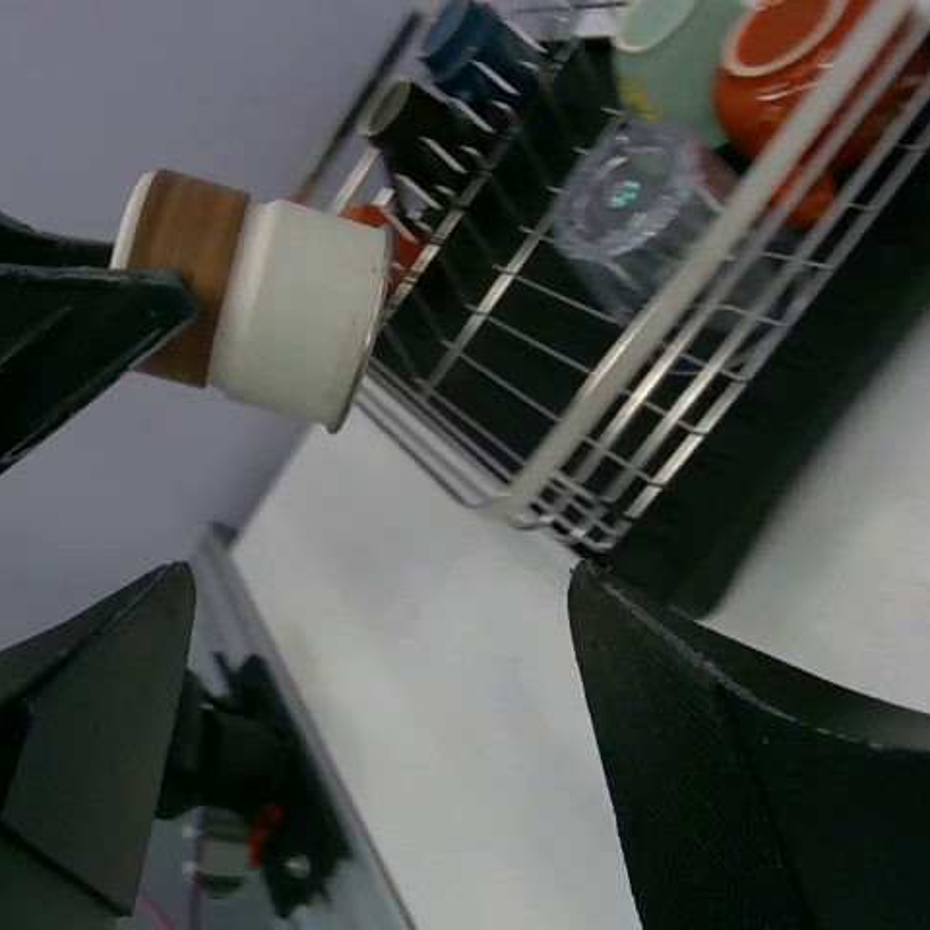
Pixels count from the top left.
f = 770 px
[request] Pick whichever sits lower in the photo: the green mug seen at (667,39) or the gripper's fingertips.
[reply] the gripper's fingertips
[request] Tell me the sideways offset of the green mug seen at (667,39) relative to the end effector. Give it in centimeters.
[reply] 14.1 right
